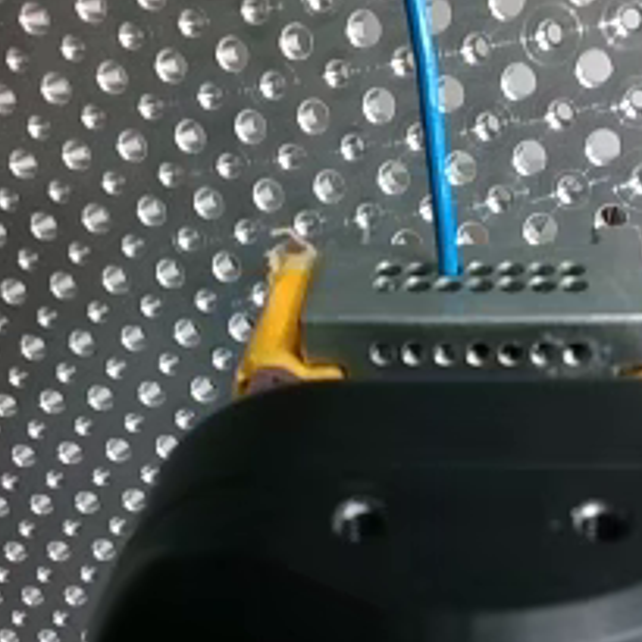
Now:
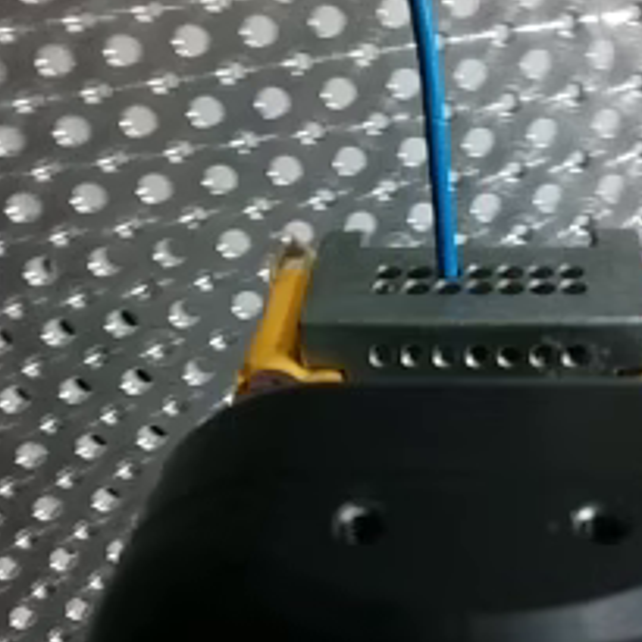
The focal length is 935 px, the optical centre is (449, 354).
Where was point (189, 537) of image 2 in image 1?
on the gripper
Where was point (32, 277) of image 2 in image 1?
out of view
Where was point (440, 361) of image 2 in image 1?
moved
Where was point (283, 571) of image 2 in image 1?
on the gripper
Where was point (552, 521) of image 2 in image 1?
on the gripper
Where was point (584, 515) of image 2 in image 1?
on the gripper
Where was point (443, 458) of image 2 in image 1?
on the gripper
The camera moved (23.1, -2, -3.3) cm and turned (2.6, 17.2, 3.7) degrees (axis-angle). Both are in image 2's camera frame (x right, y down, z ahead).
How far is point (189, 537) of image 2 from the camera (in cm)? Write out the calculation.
In image 1: it moves with the camera, so can't triangulate
Depth ≈ 7.5 cm
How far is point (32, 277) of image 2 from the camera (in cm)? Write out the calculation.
In image 1: out of view, so can't triangulate
Depth ≈ 29.7 cm
